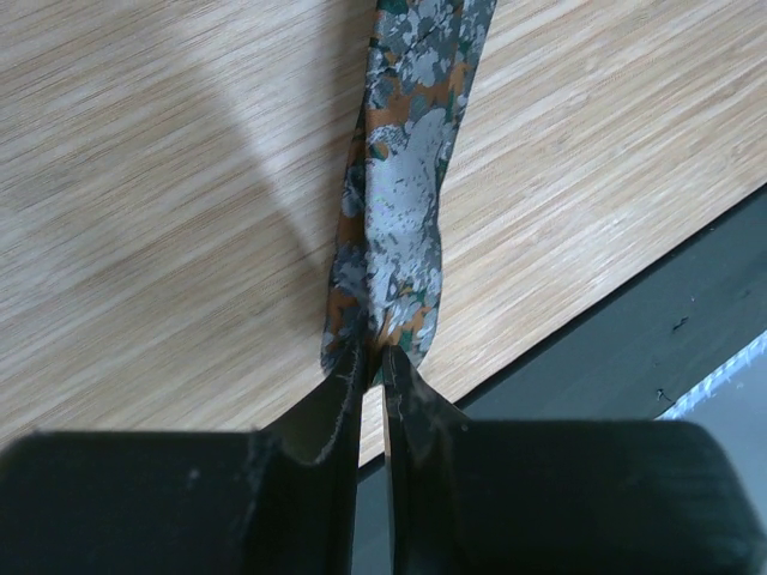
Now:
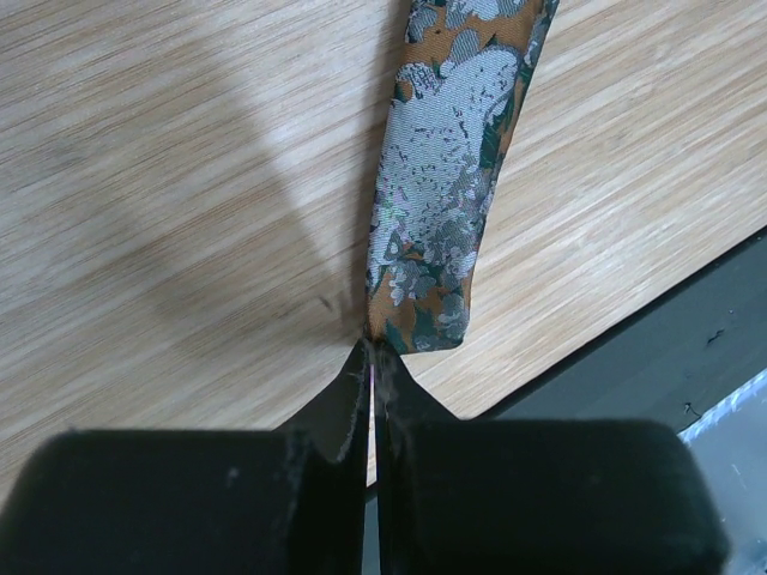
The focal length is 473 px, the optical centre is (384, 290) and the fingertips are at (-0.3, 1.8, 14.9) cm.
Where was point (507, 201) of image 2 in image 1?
[459, 203]
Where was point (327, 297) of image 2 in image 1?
[298, 295]
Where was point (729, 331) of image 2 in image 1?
[693, 318]
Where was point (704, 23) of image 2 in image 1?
[629, 37]
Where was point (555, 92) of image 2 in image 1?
[495, 105]
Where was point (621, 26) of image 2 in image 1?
[550, 45]
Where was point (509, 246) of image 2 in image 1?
[466, 243]
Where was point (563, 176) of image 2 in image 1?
[511, 179]
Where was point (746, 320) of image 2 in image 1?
[708, 308]
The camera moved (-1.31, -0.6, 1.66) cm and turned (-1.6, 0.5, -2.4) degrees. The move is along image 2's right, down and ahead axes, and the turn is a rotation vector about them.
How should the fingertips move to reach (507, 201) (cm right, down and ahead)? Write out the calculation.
In image 1: (459, 203)
Lens distortion: small
Corrected for the turn = (459, 203) rotated by (1.6, -0.5, 2.4) degrees = (459, 193)
Parallax in x = 459 - 507 = -48 px
Pixels from centre = 459 - 384 = 75 px
Depth = (focal length * move right - pixels from centre * move ahead) / parallax = (473 * (-1.31) - 75 * 1.66) / (-48) = (-619.63 - 124.5) / (-48) = -744.13 / (-48) = 15.5 cm
Right of the camera = (x - centre x) * depth / focal length = (507 - 384) * 15.5 / 473 = 4.0 cm
Down from the camera = (y - centre y) * depth / focal length = (201 - 290) * 15.5 / 473 = -2.9 cm
From the fingertips = (right, down, depth) - fingertips = (4.0, -2.9, 15.5) - (-0.3, 1.8, 14.9) = (4.3, -4.7, 0.6) cm
Between the fingers? no
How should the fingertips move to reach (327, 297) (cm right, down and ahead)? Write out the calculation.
In image 1: (298, 295)
Lens distortion: small
Corrected for the turn = (298, 295) rotated by (1.6, -0.5, 2.4) degrees = (294, 278)
Parallax in x = 294 - 327 = -33 px
Pixels from centre = 294 - 384 = -90 px
Depth = (focal length * move right - pixels from centre * move ahead) / parallax = (473 * (-1.31) - (-90) * 1.66) / (-33) = (-619.63 - (-149.4)) / (-33) = -470.23 / (-33) = 14.2 cm
Right of the camera = (x - centre x) * depth / focal length = (327 - 384) * 14.2 / 473 = -1.7 cm
Down from the camera = (y - centre y) * depth / focal length = (297 - 290) * 14.2 / 473 = 0.2 cm
From the fingertips = (right, down, depth) - fingertips = (-1.7, 0.2, 14.2) - (-0.3, 1.8, 14.9) = (-1.4, -1.6, -0.7) cm
Between the fingers? maybe
